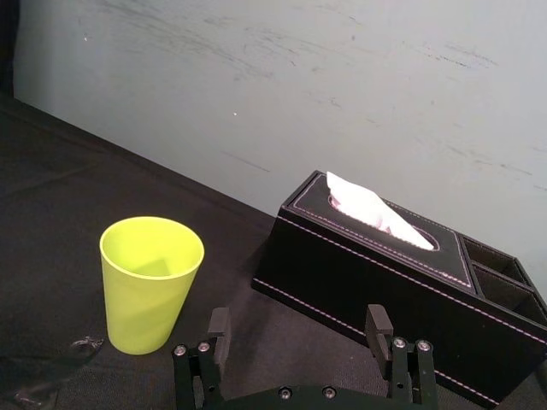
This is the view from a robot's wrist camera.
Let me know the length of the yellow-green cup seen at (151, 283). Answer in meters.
0.09

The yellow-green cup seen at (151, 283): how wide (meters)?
0.05

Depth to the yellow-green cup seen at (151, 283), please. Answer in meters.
0.19

